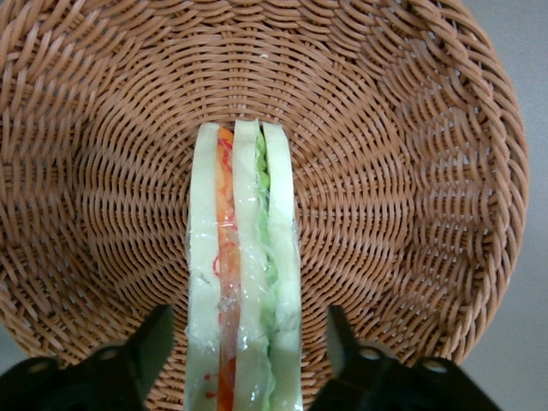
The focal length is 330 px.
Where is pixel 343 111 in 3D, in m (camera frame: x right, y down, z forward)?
(0.039, -0.058, 0.194)

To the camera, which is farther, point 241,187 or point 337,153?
point 337,153

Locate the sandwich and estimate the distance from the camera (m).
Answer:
(243, 282), 0.134 m

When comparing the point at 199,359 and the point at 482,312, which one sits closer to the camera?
the point at 199,359

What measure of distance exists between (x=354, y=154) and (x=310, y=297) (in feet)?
0.323

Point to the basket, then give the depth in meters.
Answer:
(411, 171), 0.203 meters

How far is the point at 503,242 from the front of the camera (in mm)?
163

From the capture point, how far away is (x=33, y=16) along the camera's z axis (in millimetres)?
154

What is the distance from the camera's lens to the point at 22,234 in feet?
0.637

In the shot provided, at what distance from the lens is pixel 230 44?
7.43 inches

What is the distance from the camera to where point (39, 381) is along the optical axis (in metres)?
0.096

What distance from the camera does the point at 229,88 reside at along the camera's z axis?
19.4 centimetres

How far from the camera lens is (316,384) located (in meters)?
0.216

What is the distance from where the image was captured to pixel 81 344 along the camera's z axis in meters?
0.207

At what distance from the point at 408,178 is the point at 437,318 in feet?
0.275

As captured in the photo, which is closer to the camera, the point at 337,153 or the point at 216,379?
the point at 216,379

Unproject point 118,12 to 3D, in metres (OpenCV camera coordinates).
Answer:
(-0.080, -0.101, 0.168)

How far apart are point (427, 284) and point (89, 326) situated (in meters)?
0.215

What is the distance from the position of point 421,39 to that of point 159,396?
253mm
